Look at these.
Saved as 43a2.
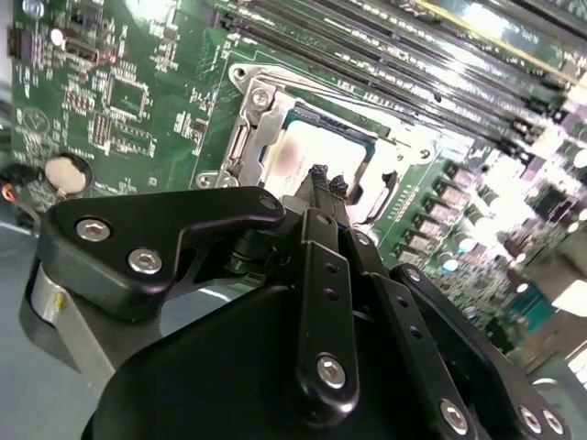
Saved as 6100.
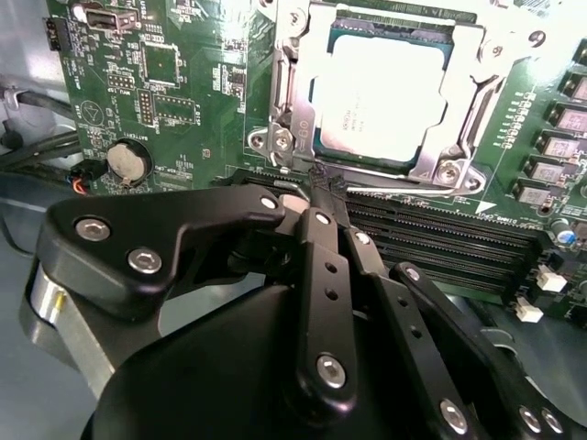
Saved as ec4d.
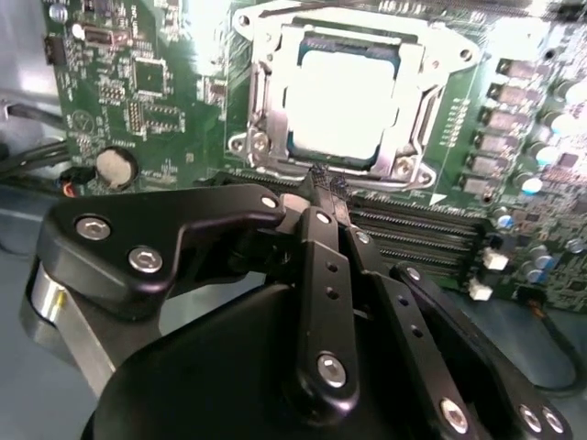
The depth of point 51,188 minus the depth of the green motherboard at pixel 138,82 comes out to 5.7 cm.
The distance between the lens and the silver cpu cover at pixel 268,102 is 16.5 cm.
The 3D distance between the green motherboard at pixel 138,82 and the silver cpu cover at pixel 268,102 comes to 6.6 cm.
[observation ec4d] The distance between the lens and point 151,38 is 16.5 cm.
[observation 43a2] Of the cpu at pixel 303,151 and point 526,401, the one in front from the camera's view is point 526,401.
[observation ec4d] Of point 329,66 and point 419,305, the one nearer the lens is point 419,305.
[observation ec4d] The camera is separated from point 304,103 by 16.1 cm.
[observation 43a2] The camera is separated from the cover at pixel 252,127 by 16.7 cm.
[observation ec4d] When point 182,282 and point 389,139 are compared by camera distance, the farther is point 389,139.
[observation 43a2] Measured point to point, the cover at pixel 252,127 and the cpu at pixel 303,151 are 2.6 cm apart.
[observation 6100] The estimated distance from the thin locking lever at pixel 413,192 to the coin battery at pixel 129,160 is 13.5 cm.
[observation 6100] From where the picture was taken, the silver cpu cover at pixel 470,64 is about 12.4 cm away.
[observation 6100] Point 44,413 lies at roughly 12.7 cm from the camera.
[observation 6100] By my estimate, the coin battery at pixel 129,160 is 17.8 cm from the camera.
